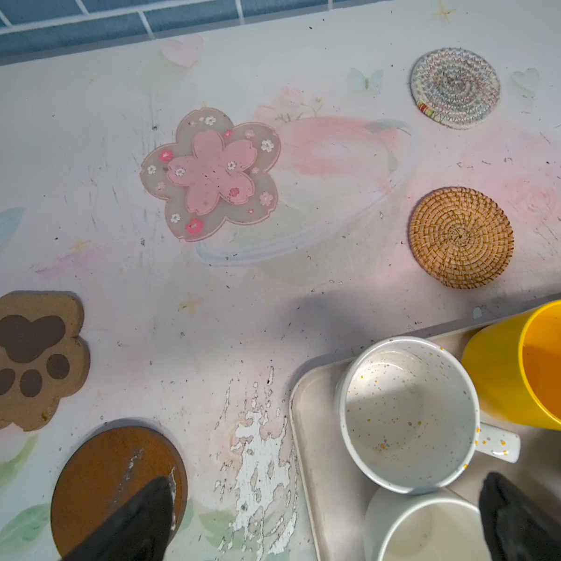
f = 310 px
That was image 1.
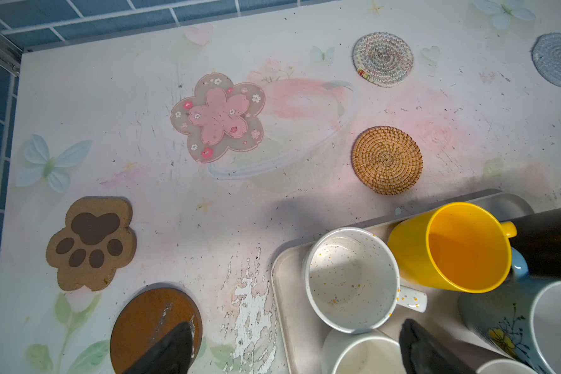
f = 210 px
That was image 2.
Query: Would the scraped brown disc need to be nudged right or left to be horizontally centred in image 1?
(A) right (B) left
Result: A
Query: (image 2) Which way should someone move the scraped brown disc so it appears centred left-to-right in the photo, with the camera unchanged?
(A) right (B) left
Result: A
